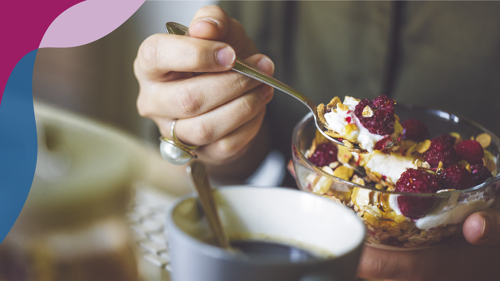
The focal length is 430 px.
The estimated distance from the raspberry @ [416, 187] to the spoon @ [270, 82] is 96 mm.
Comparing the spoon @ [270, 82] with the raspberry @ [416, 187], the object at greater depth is the spoon.
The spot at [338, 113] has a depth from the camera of 239 mm.
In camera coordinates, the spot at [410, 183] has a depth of 211 mm.
